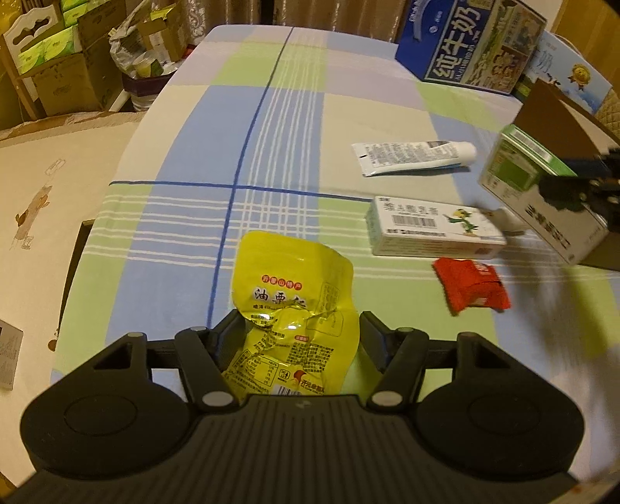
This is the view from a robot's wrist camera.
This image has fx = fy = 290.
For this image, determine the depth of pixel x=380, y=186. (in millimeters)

261 mm

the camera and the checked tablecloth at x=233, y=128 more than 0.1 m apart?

yes

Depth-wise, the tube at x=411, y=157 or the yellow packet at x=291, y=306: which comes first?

the yellow packet

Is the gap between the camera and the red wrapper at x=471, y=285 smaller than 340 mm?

yes

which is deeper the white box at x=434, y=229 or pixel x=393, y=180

pixel x=393, y=180

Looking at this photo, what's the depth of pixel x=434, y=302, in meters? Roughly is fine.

0.21 m

